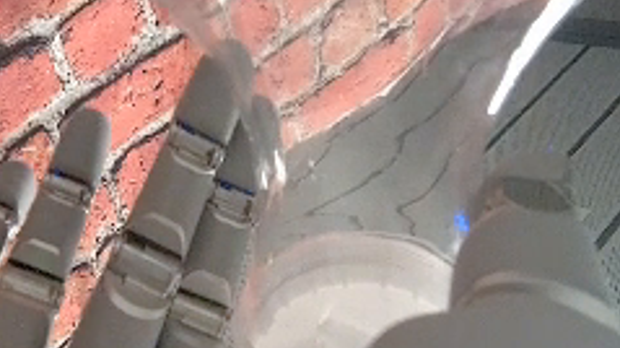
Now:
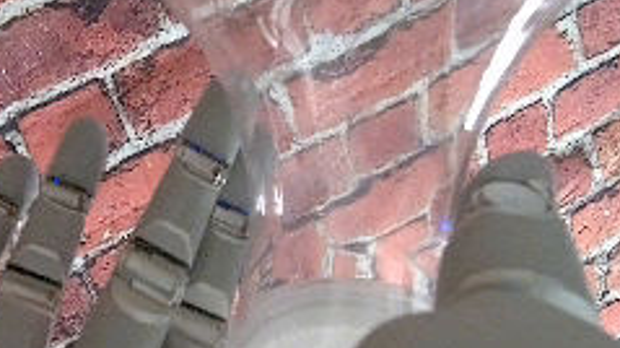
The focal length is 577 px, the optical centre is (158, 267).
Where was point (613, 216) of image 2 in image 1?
out of view
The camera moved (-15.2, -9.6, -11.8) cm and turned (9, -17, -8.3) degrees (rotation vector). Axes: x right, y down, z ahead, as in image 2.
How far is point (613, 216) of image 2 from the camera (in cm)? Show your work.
Match in image 1: out of view, so can't triangulate
Estimated depth ~ 68.9 cm
